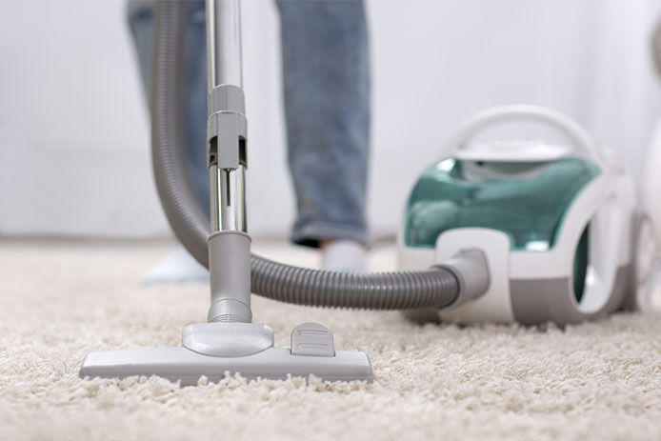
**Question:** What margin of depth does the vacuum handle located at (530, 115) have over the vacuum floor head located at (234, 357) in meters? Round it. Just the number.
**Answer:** 0.5

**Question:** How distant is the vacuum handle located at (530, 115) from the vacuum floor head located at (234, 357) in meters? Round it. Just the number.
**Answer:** 0.6

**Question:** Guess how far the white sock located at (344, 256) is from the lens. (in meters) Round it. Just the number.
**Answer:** 1.6

